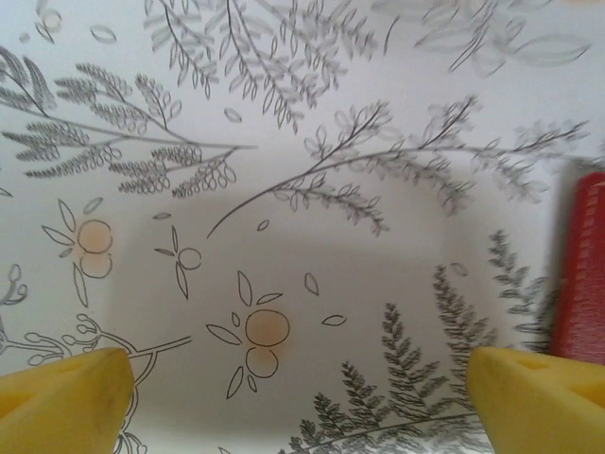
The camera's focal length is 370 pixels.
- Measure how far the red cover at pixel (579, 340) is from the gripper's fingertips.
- Looks like 0.075 metres.
